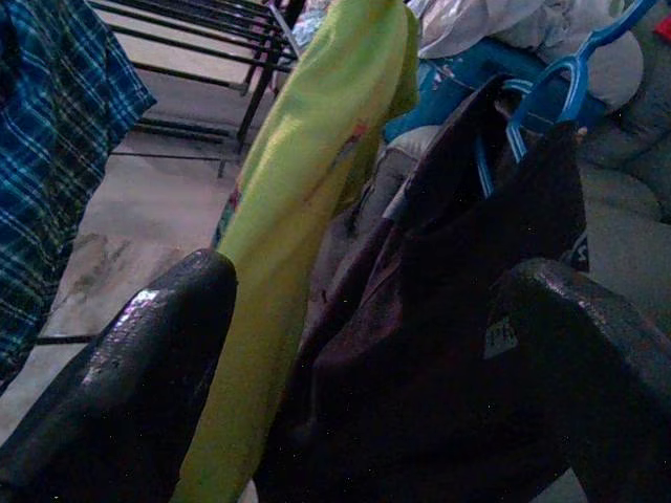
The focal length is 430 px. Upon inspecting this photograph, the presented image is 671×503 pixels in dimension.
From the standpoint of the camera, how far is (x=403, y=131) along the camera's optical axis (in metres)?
0.815

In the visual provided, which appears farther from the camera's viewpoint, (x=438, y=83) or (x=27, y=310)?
(x=438, y=83)

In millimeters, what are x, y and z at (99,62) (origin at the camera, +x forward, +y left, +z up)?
(308, 174, 135)

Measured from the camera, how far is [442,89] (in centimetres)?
75.4

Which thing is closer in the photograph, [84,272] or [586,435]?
[586,435]

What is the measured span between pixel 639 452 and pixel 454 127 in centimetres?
31.6

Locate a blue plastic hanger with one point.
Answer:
[579,82]

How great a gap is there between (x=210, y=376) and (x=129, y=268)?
953mm

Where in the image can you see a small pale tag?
(499, 339)

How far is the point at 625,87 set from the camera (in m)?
0.891

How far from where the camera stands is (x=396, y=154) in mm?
779

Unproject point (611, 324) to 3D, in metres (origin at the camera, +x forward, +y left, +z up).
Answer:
(0.069, -0.045, -0.013)

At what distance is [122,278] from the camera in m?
0.912

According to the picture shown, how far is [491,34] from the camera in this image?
0.737 metres

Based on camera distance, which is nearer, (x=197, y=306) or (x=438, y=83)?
(x=197, y=306)

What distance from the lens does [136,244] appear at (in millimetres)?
991

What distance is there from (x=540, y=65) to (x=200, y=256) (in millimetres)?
893

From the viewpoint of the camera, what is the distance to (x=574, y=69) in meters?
0.259

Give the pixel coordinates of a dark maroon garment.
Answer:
(440, 345)

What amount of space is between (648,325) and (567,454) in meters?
0.029
